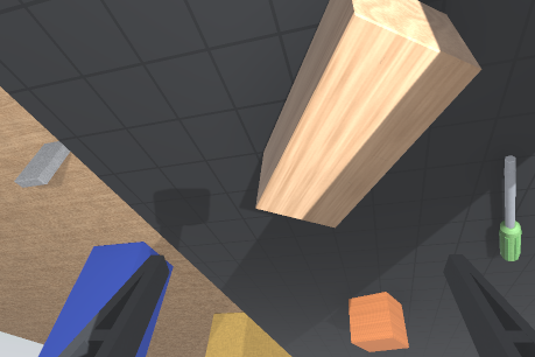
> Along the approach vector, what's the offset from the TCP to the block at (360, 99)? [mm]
44 mm
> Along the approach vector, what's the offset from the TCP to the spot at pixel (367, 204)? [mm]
126 mm
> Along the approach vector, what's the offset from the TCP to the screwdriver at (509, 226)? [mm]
117 mm
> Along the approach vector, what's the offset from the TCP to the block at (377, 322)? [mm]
147 mm
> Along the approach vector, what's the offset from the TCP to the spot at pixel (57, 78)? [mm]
98 mm
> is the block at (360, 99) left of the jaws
no
